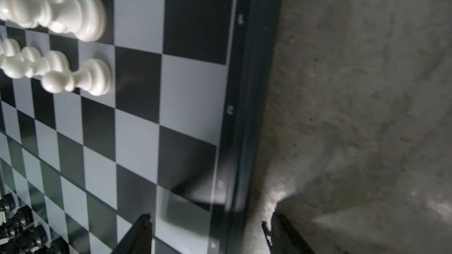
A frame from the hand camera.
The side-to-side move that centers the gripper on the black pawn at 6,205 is eight inches left.
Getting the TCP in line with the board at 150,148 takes one inch left and one inch up.
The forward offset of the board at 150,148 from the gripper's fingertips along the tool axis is one inch.
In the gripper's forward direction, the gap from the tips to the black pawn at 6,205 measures four inches.
